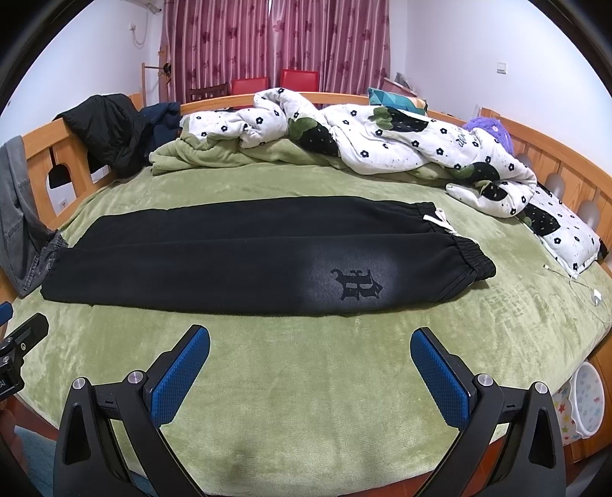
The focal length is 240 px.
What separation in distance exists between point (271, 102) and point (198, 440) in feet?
2.964

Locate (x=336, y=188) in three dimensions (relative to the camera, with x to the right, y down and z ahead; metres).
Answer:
(0.071, -0.194, 0.610)

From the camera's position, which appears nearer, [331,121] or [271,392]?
[271,392]

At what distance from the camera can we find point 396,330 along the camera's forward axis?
0.946 ft

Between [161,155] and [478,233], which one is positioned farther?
[161,155]

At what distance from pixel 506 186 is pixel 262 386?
861mm

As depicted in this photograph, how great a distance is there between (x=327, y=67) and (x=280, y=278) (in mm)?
2409

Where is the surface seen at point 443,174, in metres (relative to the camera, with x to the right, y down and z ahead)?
(0.452, -0.294, 0.671)

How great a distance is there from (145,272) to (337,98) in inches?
40.18

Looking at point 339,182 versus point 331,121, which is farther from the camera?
point 331,121

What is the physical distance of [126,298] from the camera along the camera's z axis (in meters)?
0.288

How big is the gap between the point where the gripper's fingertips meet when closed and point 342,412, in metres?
0.149

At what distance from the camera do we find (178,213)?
0.488 m

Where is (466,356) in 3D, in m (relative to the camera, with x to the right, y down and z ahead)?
(0.210, 0.128, 0.247)

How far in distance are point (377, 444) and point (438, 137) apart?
2.717 feet

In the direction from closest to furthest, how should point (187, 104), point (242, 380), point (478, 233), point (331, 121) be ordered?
point (242, 380), point (478, 233), point (331, 121), point (187, 104)

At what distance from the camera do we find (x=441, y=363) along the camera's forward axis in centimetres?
7.8

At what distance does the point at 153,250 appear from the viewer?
36.5 centimetres

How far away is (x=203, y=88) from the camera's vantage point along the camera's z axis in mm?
1696

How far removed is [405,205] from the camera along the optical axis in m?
0.514

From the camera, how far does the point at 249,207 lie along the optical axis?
501 mm

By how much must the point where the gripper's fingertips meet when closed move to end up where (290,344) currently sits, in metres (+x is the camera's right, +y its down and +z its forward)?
(-0.024, 0.064, 0.141)

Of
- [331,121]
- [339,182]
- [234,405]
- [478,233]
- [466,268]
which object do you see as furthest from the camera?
[331,121]

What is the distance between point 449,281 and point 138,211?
719 millimetres

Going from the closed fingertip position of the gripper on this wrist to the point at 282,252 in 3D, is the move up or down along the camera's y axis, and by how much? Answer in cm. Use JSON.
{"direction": "up", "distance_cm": 4.8}

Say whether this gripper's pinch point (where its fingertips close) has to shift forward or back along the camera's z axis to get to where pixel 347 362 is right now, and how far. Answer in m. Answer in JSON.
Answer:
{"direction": "forward", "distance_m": 0.126}

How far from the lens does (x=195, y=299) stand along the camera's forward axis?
29.9 centimetres
